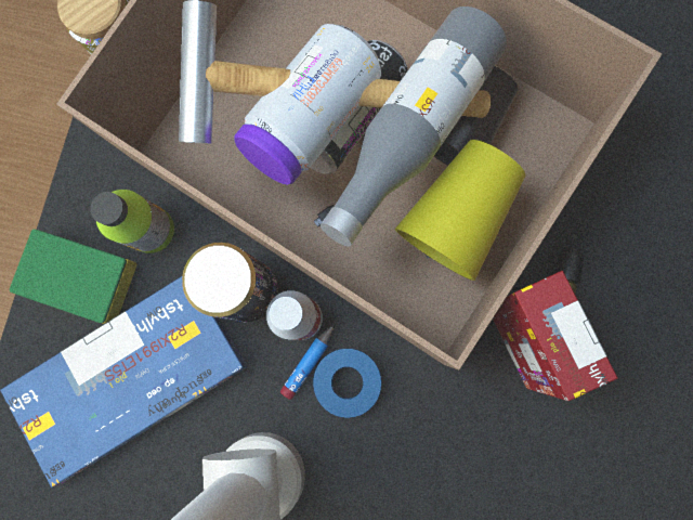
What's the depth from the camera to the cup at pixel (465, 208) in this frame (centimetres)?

Roughly 59.7 centimetres.

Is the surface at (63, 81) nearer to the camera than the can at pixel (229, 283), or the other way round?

That would be the can at pixel (229, 283).

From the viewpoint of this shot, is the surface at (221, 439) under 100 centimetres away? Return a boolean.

True

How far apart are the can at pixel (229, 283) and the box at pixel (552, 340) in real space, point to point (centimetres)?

Approximately 27.4 centimetres.

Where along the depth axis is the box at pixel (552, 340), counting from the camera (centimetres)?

Somewhere near 52.9 centimetres.

